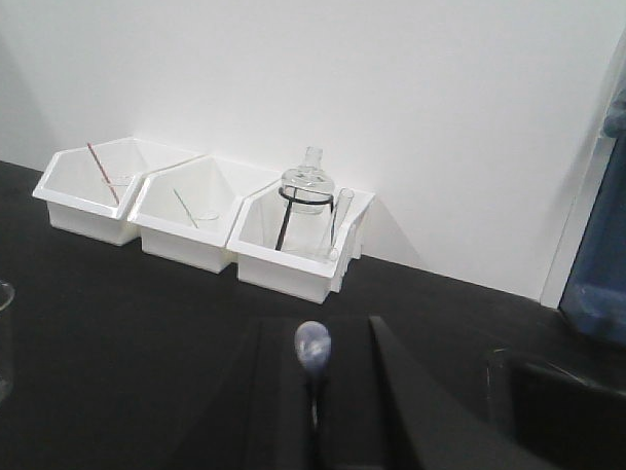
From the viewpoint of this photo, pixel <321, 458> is 3.0 in away.
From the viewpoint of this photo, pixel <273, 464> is 2.9 in away.
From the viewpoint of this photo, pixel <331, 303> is 28.1 in away.
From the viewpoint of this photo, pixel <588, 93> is 28.4 in away.
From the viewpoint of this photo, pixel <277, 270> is 27.7 in away.
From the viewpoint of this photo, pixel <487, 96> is 30.0 in away.
